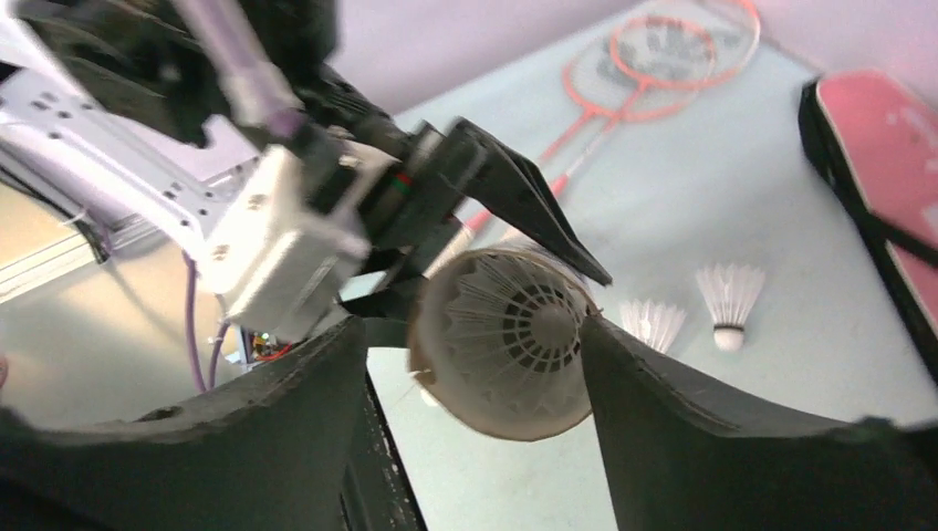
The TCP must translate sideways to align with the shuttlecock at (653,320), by 18.4 cm right.
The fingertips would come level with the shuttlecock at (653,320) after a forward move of 18.3 cm.
